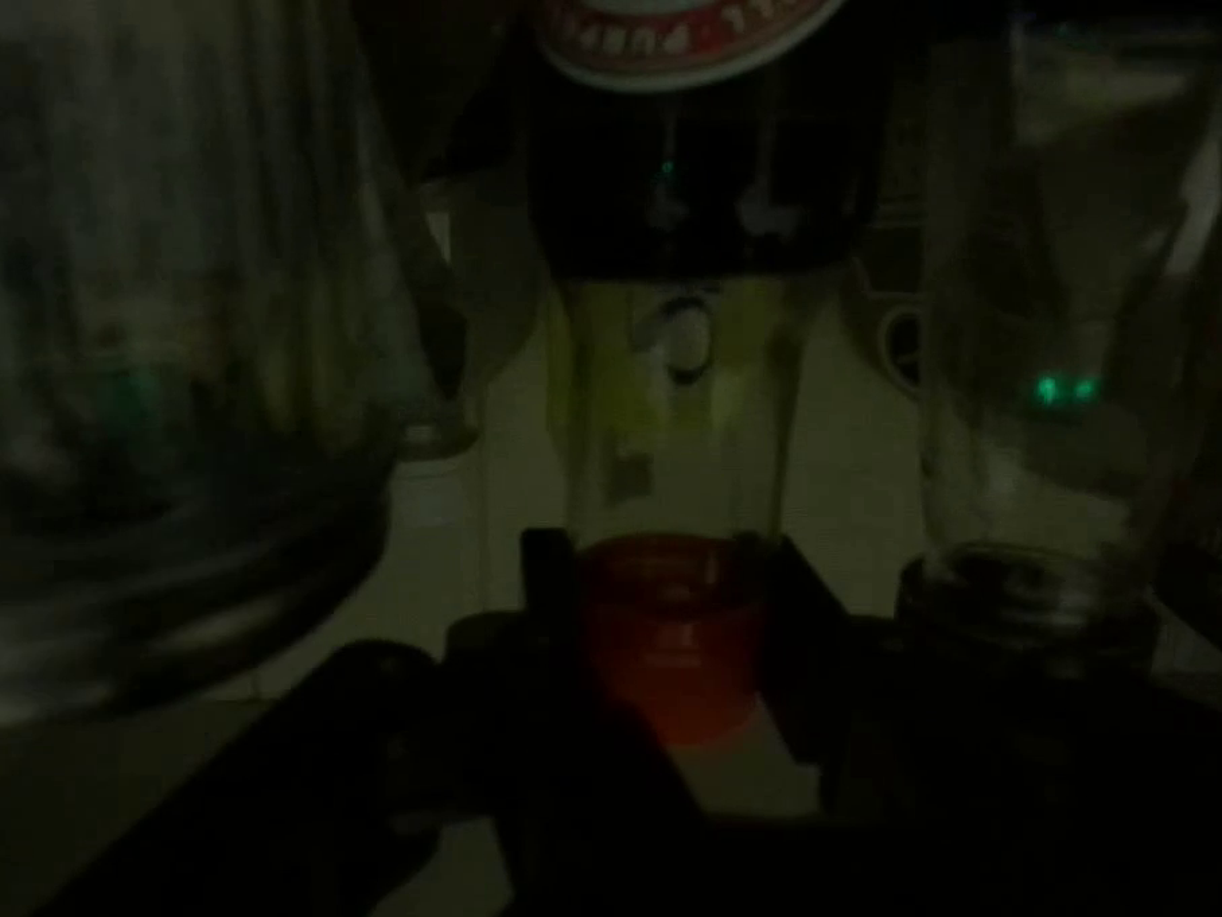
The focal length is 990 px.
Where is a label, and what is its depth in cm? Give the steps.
Position in the image: (687, 46)
Edge pixels: (538, 46), (796, 46)
Size in pixels = 796 - 538 = 258 px
Actual size: about 3.0 cm
Depth = focal length * actual size / size in pixels = 990 * 3.0 / 258 = 11.5 cm
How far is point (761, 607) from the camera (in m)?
0.150
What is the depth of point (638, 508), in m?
0.143
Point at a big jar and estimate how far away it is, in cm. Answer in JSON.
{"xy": [4, 365], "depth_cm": 7.6}
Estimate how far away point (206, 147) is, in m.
0.083
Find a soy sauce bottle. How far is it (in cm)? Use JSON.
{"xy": [689, 337], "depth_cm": 13.0}
